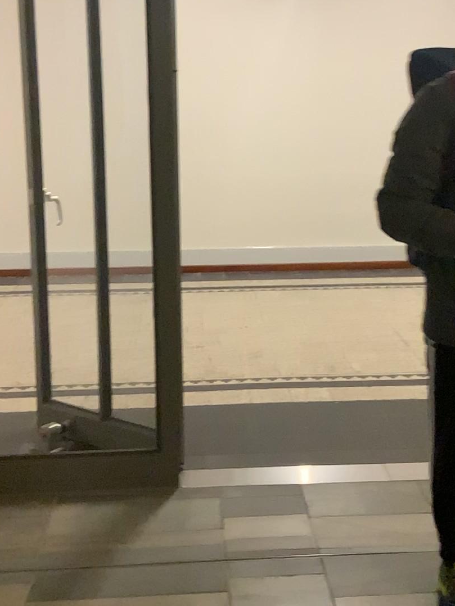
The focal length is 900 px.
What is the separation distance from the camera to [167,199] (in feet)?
10.9

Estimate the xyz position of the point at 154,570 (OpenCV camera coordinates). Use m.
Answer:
(-0.22, 0.83, 2.89)

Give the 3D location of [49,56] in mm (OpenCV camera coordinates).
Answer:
(-924, -1279, 4611)

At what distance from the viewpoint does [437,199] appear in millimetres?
2190

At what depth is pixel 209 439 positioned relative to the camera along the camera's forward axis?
393 centimetres

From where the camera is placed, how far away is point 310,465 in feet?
12.0

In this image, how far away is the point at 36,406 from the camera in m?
3.70

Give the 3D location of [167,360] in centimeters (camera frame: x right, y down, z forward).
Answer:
(-22, 21, 343)

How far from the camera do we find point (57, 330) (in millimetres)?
4407

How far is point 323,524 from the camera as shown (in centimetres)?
317

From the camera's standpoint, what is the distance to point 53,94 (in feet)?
15.2

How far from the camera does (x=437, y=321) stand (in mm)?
2307
